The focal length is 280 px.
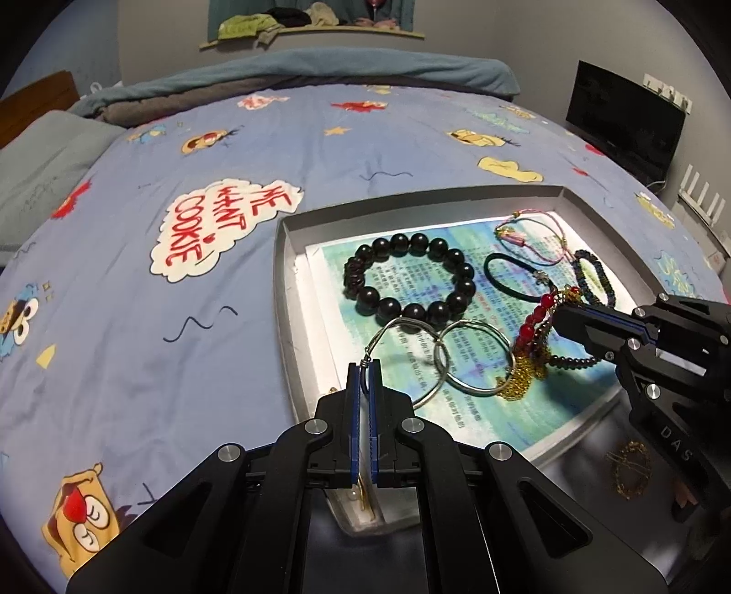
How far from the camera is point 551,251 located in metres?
0.21

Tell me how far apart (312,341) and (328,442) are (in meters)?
0.09

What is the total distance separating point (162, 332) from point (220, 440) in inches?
3.44

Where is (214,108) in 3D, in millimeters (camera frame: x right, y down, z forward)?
(-418, -537, 560)

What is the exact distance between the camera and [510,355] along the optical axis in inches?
5.96

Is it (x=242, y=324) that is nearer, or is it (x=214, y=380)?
(x=214, y=380)

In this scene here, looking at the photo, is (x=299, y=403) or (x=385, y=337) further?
(x=385, y=337)

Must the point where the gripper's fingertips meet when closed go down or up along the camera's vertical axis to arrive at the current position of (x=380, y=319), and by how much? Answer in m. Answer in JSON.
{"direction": "up", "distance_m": 0.024}

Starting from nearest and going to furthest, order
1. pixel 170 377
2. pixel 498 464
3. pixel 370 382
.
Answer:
pixel 498 464
pixel 370 382
pixel 170 377

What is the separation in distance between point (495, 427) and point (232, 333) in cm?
15.9

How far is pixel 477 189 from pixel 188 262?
0.25 meters

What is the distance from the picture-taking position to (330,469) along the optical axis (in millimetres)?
66

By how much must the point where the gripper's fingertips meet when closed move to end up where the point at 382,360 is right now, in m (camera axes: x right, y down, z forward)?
(0.010, -0.003, 0.020)

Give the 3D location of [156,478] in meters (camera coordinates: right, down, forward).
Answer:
(-0.111, 0.094, 0.096)

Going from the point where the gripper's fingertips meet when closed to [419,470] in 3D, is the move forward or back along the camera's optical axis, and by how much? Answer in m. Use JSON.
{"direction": "back", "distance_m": 0.066}

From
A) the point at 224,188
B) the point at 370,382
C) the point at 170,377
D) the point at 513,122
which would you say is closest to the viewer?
the point at 370,382

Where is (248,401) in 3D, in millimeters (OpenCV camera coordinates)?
(-62, 52, 133)

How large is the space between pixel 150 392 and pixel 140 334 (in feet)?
0.16

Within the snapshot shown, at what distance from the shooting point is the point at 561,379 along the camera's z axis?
0.14 meters

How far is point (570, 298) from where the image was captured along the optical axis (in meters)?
0.12

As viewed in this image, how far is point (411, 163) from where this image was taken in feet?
1.02

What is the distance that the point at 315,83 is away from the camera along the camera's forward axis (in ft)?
2.44

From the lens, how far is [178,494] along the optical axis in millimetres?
45

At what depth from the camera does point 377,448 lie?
0.236ft

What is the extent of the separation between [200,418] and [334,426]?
0.09 m

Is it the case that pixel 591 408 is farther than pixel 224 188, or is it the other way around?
pixel 224 188

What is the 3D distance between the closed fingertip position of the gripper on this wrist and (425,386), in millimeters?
35
